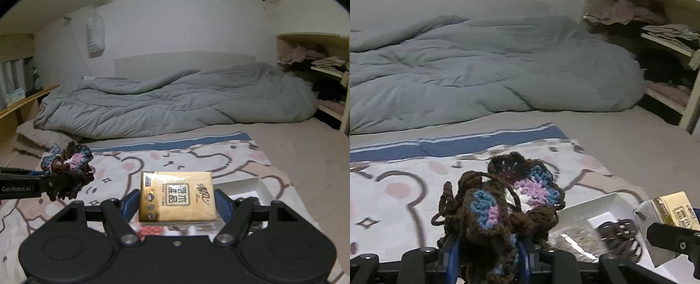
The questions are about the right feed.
- nearer to lens (point 493,25 / the rumpled grey duvet located at 417,68): the rumpled grey duvet located at 417,68
- which nearer point 520,201 or the white tray located at 608,207: point 520,201
- the pack located at 674,211 range from camera: 19.8 cm
- point 608,48 distance to camera: 123.6 cm
- sensor-to-open shelf located at 674,46 distance: 109.5 cm
- point 633,236 depth estimate: 42.0 cm
